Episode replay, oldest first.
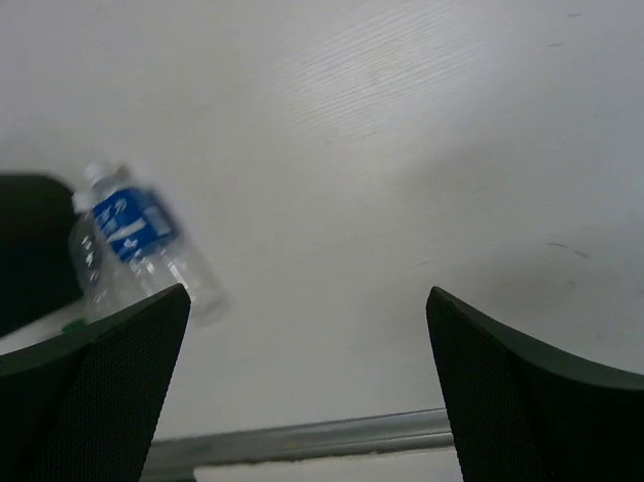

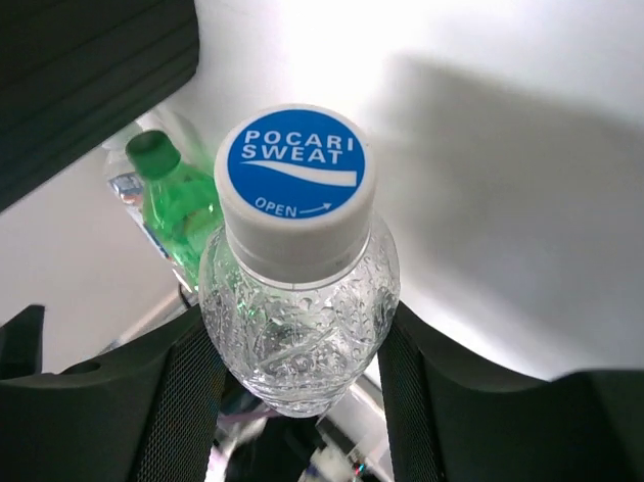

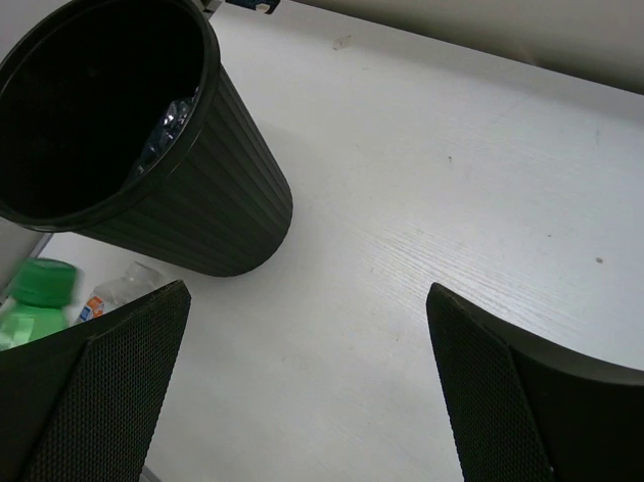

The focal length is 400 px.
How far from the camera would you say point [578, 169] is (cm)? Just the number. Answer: 46.8
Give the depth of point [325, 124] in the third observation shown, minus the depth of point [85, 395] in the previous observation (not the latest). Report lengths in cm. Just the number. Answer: 53.1
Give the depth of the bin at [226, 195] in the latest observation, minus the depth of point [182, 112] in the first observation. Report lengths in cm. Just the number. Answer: -6.2
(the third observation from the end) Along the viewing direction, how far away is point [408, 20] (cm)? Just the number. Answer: 34.0
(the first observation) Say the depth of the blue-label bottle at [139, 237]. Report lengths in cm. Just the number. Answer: 43.2
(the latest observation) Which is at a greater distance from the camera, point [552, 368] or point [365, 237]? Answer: point [365, 237]
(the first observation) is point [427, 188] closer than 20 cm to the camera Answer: No.
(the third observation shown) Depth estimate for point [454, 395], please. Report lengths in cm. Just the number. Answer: 11.9
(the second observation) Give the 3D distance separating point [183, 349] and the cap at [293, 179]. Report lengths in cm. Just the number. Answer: 4.6
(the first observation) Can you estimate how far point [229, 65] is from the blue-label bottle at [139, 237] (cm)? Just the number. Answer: 20.4
